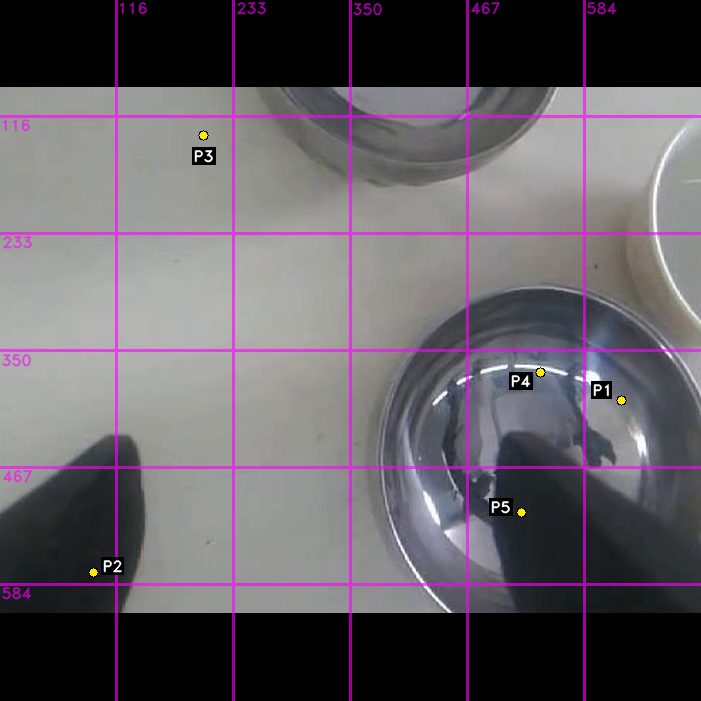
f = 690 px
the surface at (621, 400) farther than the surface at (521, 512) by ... 18.0 cm.
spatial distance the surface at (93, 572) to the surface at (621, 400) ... 23.7 cm.
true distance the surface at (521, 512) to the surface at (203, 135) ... 27.3 cm.
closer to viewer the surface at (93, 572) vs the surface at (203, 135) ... The surface at (93, 572).
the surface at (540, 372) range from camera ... 28.1 cm.
